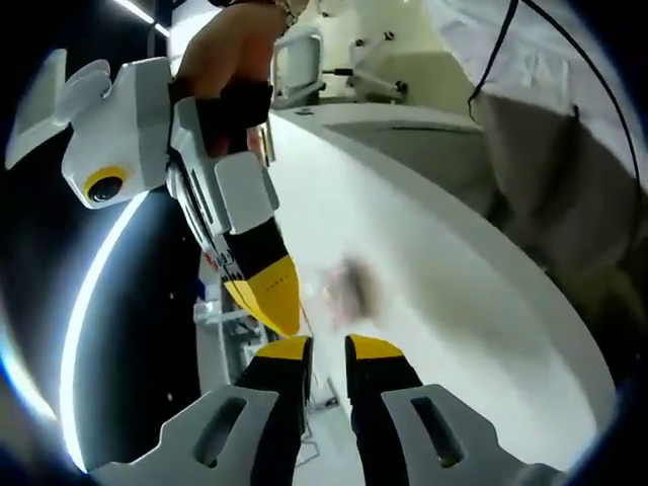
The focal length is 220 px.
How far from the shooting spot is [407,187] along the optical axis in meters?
0.095

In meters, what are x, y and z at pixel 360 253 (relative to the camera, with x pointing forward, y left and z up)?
(0.173, -0.025, -0.006)

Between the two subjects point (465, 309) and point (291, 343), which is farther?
point (291, 343)

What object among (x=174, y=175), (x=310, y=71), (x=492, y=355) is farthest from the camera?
(x=310, y=71)

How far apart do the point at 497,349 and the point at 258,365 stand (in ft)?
0.316

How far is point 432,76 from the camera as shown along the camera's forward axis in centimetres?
67.8

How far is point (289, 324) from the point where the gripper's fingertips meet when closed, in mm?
38

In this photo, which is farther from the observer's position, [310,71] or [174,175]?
[310,71]

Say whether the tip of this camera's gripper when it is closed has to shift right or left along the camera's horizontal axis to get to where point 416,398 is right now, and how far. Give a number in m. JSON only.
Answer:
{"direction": "right", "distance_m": 0.031}

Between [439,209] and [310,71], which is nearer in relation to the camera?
[439,209]

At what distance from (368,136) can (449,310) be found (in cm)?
25.7

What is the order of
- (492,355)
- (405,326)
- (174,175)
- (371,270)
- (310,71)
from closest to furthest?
(492,355), (174,175), (405,326), (371,270), (310,71)

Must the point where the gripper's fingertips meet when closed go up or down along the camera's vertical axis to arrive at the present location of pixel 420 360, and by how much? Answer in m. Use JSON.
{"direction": "down", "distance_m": 0.023}

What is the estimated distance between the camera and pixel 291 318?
9.4cm

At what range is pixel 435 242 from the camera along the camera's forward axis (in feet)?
0.278

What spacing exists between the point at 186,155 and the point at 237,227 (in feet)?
0.124

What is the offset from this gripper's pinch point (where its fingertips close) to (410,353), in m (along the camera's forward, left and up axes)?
(0.002, -0.058, -0.023)

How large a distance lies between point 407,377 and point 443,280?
4.4 cm

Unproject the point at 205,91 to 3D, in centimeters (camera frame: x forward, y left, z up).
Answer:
(6.1, 5.3, 6.6)

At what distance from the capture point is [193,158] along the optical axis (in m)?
0.061

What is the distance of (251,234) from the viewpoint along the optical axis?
8.0cm

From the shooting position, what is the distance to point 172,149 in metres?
0.072

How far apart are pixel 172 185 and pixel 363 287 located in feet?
0.545

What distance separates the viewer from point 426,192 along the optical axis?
84 mm

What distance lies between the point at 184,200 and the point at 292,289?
0.076 metres

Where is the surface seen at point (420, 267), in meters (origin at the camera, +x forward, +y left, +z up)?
(0.100, -0.046, -0.011)

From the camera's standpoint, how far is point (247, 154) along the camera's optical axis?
2.62 inches
